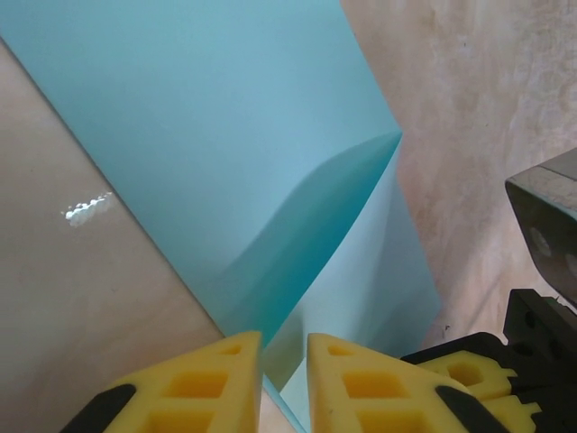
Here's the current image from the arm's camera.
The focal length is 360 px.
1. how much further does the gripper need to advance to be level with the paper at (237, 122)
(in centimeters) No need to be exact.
I'd say 3 centimeters.
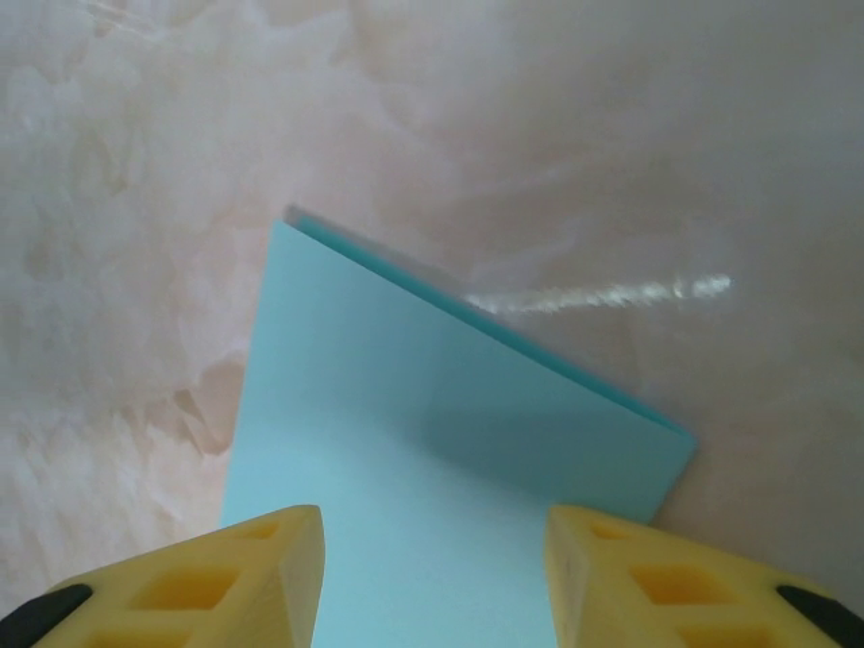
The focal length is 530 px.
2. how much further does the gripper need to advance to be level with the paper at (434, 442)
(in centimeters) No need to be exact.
I'd say 2 centimeters.
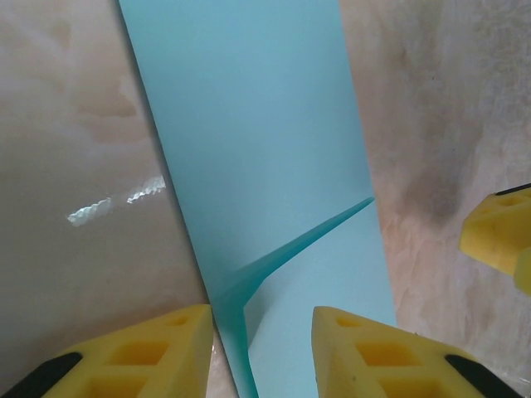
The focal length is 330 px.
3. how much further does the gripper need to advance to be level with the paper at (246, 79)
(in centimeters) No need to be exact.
I'd say 5 centimeters.
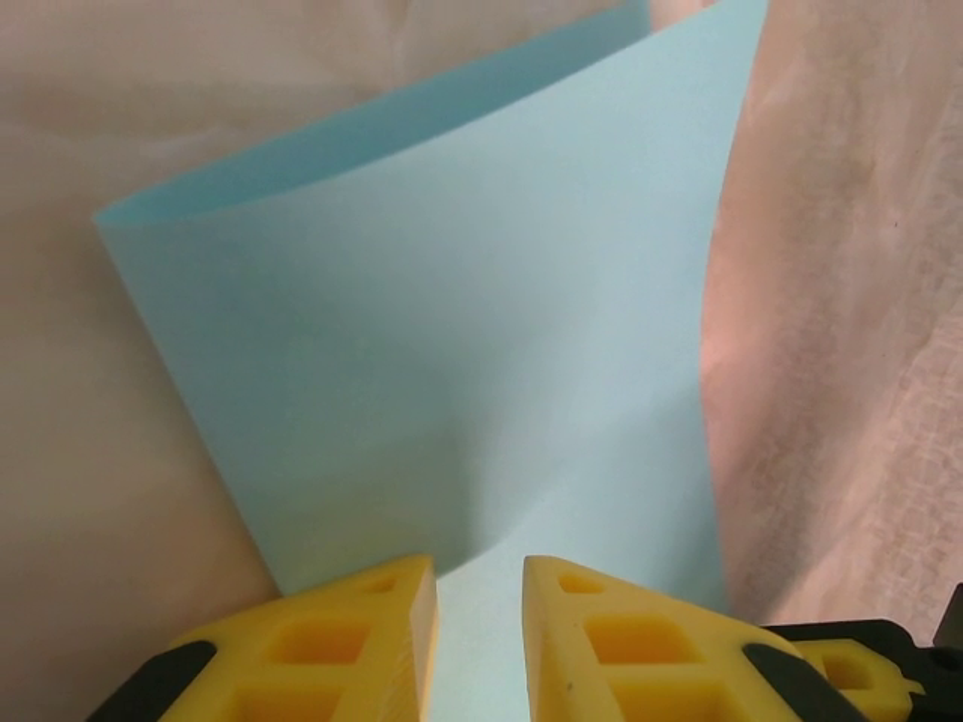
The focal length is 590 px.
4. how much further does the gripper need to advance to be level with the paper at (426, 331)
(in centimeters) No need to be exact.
I'd say 1 centimeter.
